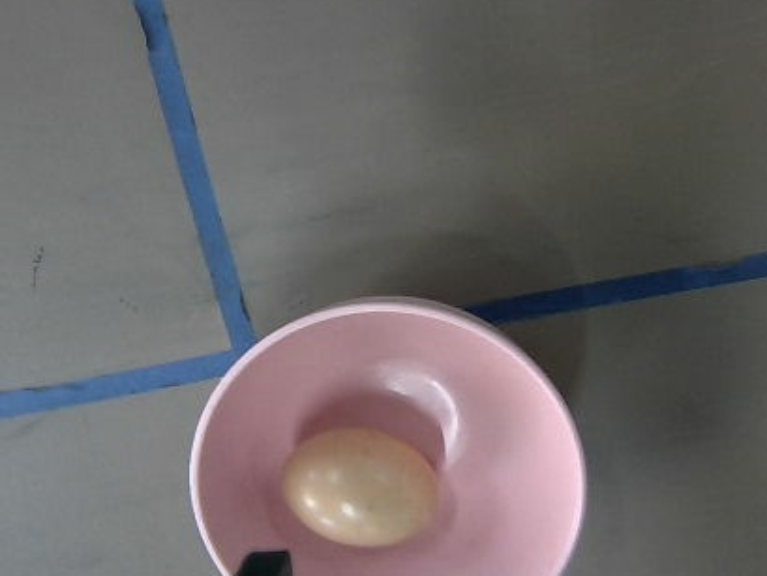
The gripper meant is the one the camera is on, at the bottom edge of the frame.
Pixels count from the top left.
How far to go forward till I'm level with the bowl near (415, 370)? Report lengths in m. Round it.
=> Roughly 0.17 m.
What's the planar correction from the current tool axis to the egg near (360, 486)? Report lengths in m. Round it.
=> Shift 0.06 m left and 0.05 m down.
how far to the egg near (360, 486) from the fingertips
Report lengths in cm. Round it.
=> 18 cm from the fingertips.
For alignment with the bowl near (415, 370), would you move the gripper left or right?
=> That's left.
